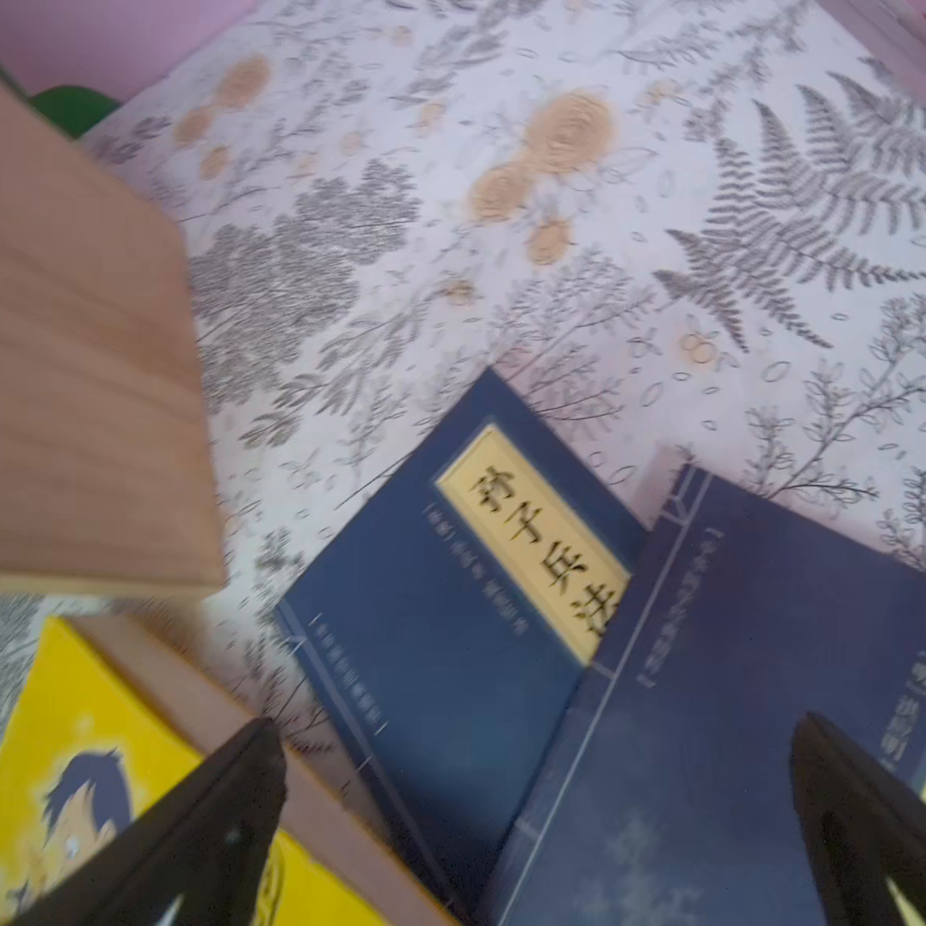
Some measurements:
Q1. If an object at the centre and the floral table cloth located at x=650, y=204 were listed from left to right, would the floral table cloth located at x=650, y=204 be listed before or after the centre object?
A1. After

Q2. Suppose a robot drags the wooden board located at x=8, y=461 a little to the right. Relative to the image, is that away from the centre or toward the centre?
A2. Toward the centre

